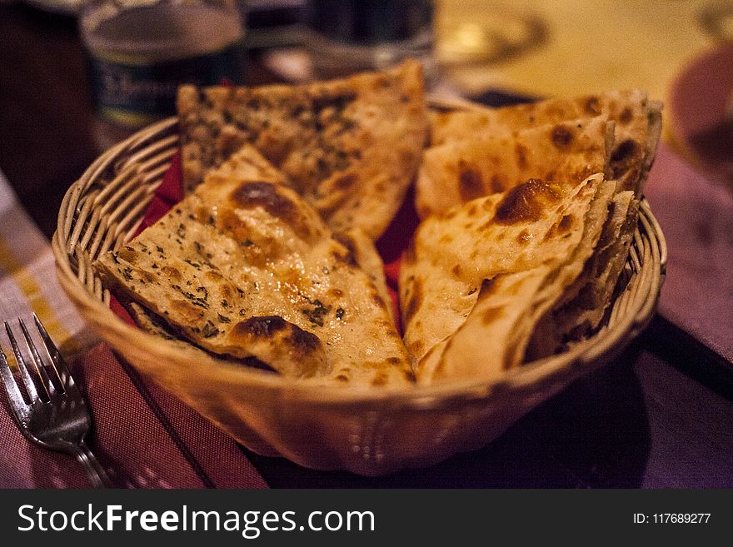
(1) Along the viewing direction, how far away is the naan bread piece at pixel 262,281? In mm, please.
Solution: It's about 433 mm away.
